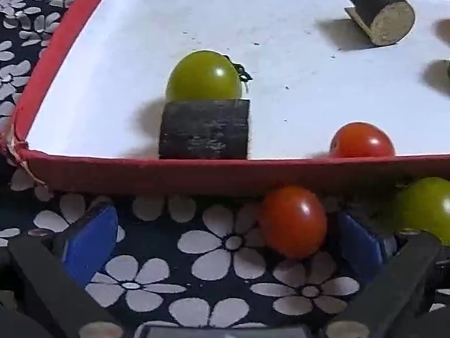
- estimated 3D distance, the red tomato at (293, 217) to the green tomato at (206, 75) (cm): 7
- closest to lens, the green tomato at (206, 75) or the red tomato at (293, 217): red tomato
